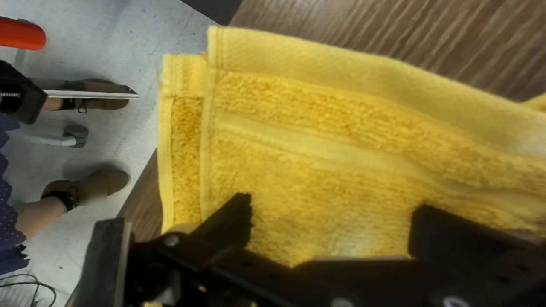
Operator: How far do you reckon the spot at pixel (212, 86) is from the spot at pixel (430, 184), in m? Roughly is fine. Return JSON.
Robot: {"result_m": 0.10}
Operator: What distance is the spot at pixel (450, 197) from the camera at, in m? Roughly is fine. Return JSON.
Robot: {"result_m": 0.13}
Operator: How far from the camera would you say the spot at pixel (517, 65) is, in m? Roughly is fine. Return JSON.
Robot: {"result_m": 0.13}
